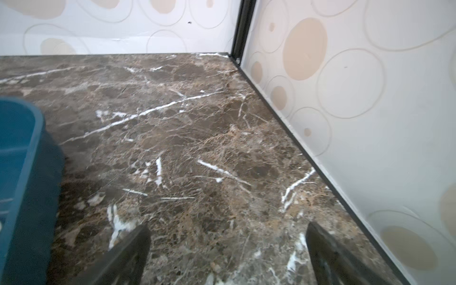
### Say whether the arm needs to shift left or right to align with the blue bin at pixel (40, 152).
My answer: left.

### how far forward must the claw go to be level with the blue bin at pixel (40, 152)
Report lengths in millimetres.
Approx. 66 mm.

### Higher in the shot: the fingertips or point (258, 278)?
The fingertips are higher in the shot.

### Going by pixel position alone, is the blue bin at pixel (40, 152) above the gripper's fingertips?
Yes.

